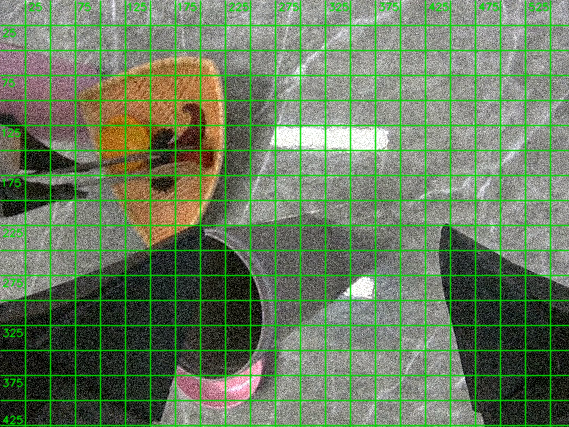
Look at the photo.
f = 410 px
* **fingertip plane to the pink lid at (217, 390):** 33 mm
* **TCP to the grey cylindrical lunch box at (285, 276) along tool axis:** 56 mm
